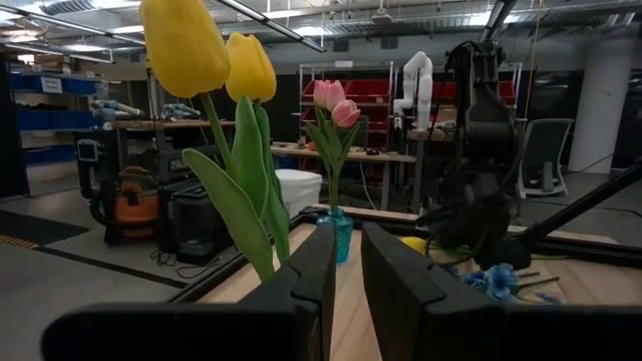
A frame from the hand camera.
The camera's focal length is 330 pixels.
Query: Measure the straight-line distance from the spot at (146, 193) to the spot at (123, 179). Report lengths in metres.
Result: 0.21 m
Query: Which of these is closer to the viewer: the spot at (409, 255) or the spot at (108, 104)?
Result: the spot at (409, 255)
Query: Depth of the spot at (146, 193) from the viewer? Report lengths in metres.
Result: 2.62 m
Query: Camera distance of the spot at (123, 179)? Report lengths in metres.
Result: 2.60 m
Query: If I'm looking through this camera, how far away is the spot at (410, 310)? Report lengths in metres.
Result: 0.06 m
